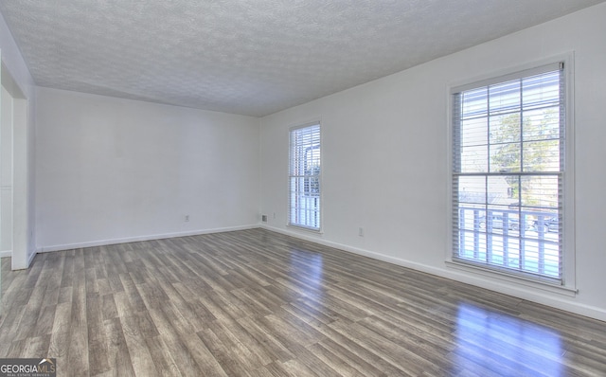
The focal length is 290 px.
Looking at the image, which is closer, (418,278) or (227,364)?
(227,364)

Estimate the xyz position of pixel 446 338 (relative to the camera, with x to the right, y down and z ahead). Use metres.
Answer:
(1.07, 1.12, 2.20)

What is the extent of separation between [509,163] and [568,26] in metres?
1.29

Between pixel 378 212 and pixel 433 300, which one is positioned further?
pixel 378 212

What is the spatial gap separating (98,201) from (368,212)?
4644 mm

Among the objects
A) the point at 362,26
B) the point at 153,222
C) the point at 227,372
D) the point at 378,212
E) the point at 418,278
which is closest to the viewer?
the point at 227,372

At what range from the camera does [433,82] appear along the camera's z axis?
364 centimetres

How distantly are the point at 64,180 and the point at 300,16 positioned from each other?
472cm

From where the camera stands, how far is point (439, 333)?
7.45ft

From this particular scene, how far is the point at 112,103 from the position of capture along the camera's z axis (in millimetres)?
5238

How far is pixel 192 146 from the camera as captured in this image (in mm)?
6121

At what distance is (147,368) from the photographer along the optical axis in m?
1.85

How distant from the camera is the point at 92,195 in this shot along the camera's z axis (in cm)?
510

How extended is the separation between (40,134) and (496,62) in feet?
21.1

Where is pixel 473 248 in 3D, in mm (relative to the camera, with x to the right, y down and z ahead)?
(1930, 679, 3322)

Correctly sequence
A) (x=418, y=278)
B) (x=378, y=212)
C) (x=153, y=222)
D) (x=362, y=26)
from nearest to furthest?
(x=362, y=26) → (x=418, y=278) → (x=378, y=212) → (x=153, y=222)

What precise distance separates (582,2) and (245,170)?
5.90 metres

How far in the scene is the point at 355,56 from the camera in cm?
350

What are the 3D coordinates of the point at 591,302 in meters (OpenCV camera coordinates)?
(2.50, 0.99, 2.55)

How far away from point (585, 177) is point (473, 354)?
74.0 inches

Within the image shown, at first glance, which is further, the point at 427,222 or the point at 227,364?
the point at 427,222

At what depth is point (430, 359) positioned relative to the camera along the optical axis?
6.40 ft

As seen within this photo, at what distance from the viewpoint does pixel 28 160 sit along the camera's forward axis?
4.07m
